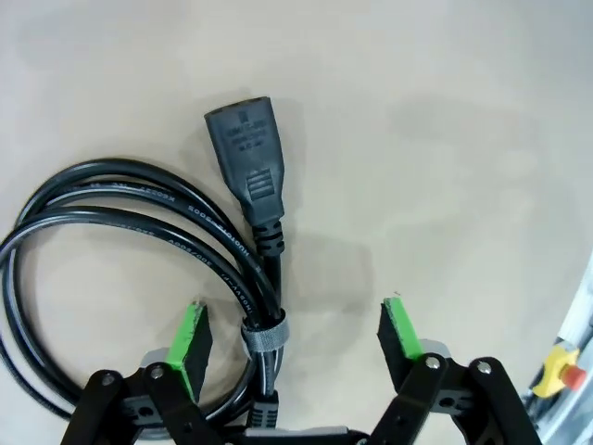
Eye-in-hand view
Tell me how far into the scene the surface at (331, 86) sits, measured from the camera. I'd say 128 millimetres.
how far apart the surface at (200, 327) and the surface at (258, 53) My estimate is 112 millimetres.
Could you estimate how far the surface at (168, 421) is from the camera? Close to 76 millimetres.
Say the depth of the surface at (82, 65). 106 millimetres, roughly.
